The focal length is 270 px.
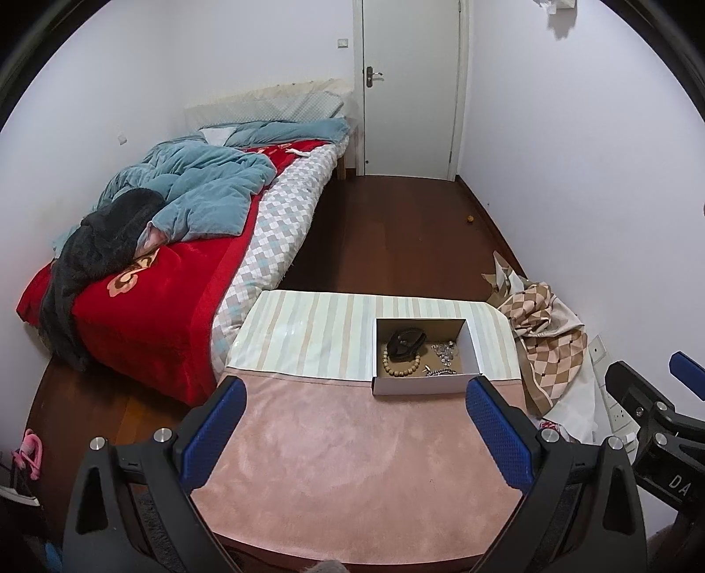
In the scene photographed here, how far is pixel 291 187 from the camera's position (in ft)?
3.318

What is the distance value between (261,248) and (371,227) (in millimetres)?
1081

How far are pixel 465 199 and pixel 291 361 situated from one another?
2.114m

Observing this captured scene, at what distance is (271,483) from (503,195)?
179.9cm

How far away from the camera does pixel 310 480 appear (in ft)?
1.145

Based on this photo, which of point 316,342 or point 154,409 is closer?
point 316,342

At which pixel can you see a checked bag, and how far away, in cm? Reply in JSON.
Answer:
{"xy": [547, 344], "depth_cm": 78.3}

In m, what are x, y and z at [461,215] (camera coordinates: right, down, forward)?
(0.792, -0.623, 1.834)

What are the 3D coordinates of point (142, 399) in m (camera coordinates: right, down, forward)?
(-0.908, 0.433, 0.835)

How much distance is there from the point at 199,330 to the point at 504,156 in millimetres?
1784

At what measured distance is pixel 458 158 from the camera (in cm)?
214.1

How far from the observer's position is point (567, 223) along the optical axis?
0.842m

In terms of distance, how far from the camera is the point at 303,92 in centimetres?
170.8

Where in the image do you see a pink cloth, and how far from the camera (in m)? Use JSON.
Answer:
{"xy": [353, 476], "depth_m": 0.355}

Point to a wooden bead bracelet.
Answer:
[399, 368]

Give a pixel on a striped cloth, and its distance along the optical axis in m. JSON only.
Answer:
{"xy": [309, 335], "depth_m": 0.549}

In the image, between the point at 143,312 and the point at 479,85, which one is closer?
the point at 143,312

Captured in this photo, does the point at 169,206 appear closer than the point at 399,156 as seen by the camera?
Yes

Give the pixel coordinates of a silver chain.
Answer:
(441, 372)

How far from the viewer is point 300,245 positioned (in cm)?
85.9

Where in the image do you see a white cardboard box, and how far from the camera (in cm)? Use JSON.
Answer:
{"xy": [423, 385], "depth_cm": 42.4}

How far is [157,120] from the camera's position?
153.0 centimetres

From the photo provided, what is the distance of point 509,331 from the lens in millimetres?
534
